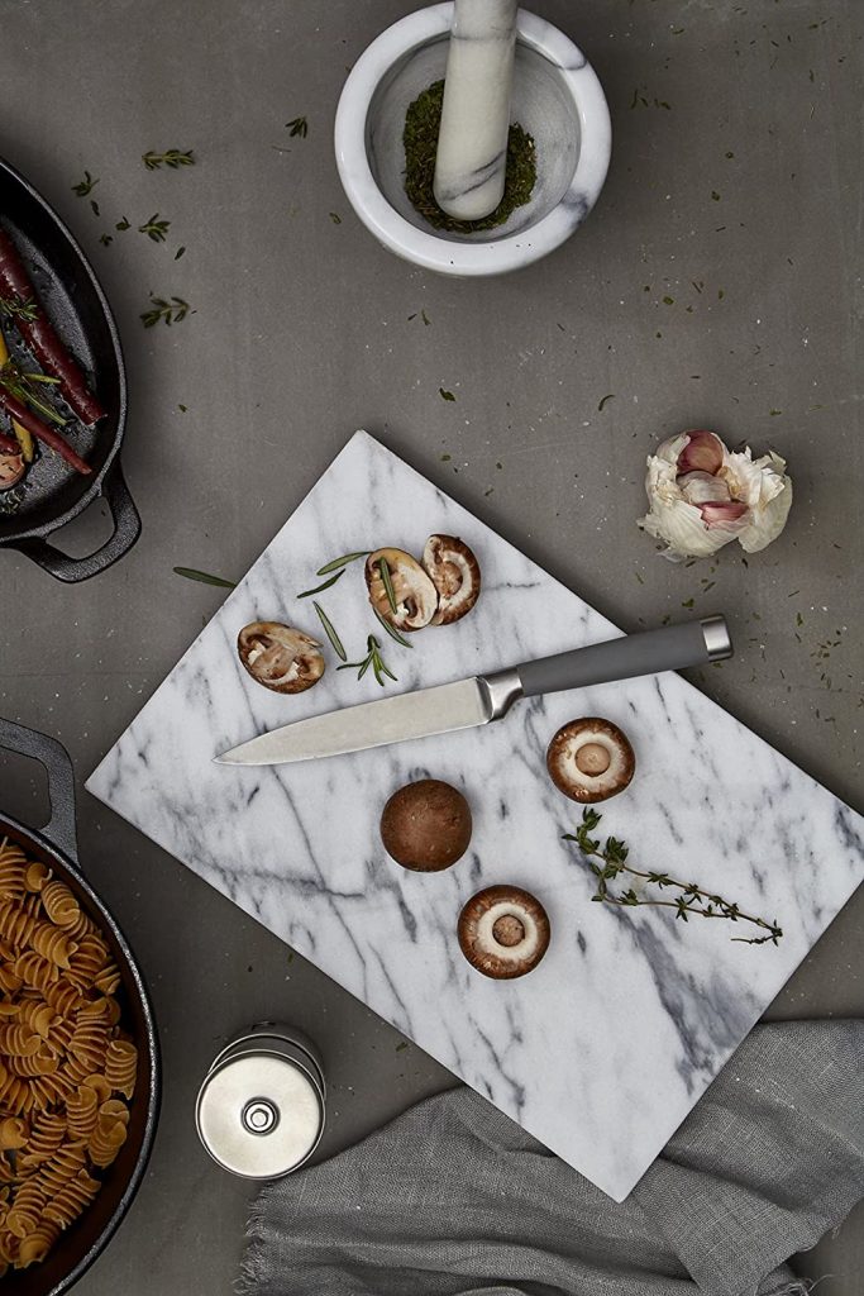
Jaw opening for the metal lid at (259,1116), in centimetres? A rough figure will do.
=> 6
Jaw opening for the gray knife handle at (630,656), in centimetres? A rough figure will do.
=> 2
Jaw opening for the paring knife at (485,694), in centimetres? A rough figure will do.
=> 2
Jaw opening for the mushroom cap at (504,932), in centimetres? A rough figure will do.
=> 4
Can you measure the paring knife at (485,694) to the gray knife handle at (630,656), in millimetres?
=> 67
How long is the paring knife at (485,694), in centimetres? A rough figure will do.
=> 24
